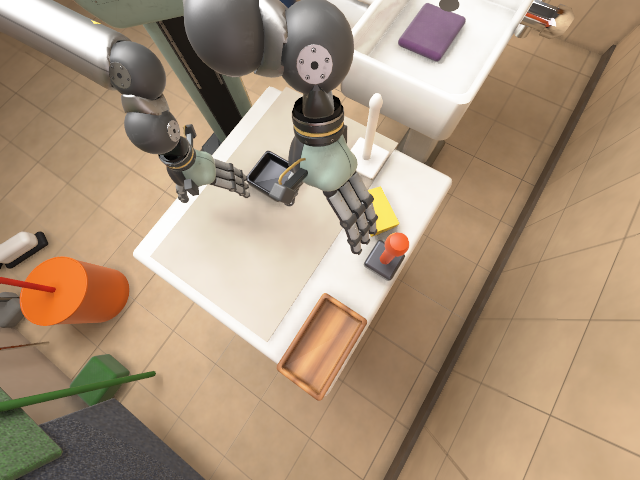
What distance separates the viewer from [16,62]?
2.146 meters

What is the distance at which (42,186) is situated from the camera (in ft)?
6.029

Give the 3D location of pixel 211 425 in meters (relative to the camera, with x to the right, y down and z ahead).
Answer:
(-0.541, 0.926, 1.407)

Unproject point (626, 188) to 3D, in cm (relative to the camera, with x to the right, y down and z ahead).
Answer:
(102.2, -17.2, 94.0)

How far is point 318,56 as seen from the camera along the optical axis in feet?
0.801

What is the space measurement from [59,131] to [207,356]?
1.877 m

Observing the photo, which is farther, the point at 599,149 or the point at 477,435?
the point at 599,149

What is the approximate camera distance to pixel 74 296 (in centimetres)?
131.7

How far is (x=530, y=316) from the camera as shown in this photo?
3.357 ft

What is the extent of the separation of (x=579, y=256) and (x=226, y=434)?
1679 millimetres

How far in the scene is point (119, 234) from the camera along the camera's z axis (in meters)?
1.714

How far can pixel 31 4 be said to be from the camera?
367mm

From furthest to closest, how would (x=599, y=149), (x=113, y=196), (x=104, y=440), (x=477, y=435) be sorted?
(x=113, y=196)
(x=599, y=149)
(x=104, y=440)
(x=477, y=435)

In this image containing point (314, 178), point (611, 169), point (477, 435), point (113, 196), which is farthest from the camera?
point (113, 196)

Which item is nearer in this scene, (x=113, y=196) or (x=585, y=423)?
(x=585, y=423)

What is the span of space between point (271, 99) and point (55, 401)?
1.684 m

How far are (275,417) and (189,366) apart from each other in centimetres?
52.2

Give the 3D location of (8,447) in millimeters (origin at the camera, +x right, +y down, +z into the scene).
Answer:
(-863, 575, 781)

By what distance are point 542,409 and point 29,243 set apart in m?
2.483

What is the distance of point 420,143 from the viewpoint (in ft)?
5.047

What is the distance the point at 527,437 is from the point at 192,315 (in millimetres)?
1497

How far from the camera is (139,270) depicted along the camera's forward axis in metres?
1.645

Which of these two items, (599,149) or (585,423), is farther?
(599,149)
